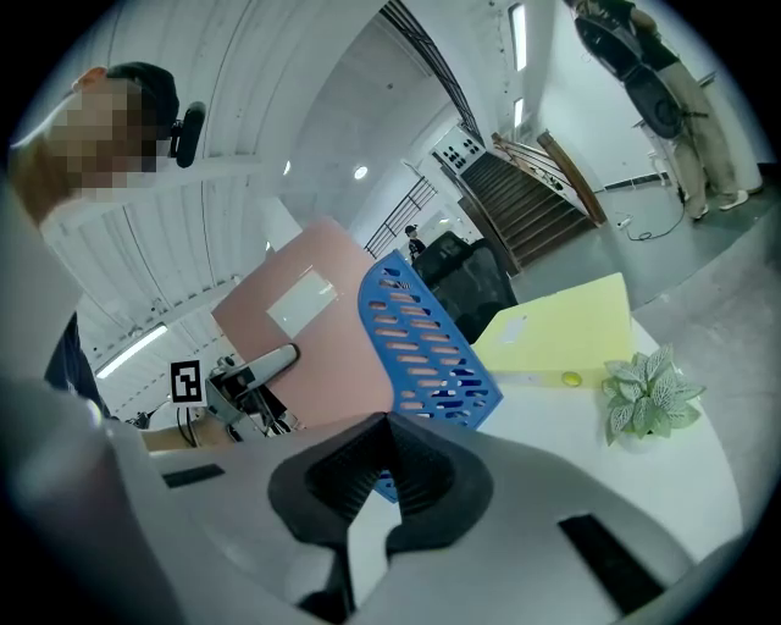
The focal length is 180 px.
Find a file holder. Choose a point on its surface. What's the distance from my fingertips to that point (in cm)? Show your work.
Where the fingertips would meet: pixel (378, 402), depth ≈ 10.7 cm
File holder: pixel (427, 342), depth ≈ 25.2 cm
Forward = object depth - fingertip depth = 25.2 - 10.7 = 14.5 cm
Right of the fingertips ≈ 5.9 cm
Down from the fingertips ≈ -1.6 cm
Distance = sqrt(forward^2 + right^2 + down^2) = sqrt(14.5^2 + 5.9^2 + (-1.6)^2) = 15.7 cm
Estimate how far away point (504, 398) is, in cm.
27.1
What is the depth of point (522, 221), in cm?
243.9
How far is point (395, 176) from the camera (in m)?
5.200
